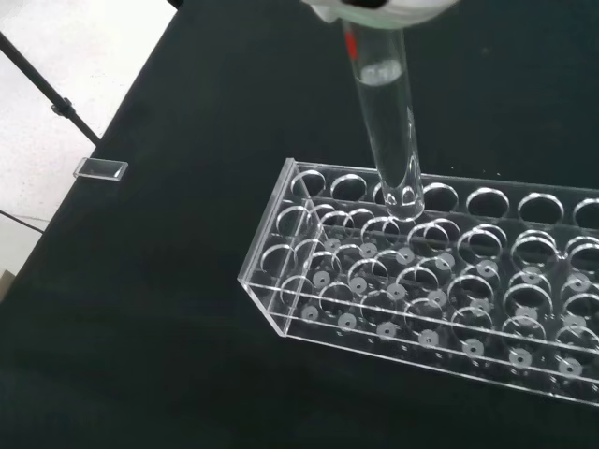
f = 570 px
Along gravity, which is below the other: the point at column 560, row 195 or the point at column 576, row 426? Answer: the point at column 576, row 426
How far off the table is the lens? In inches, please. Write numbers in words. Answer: twelve inches
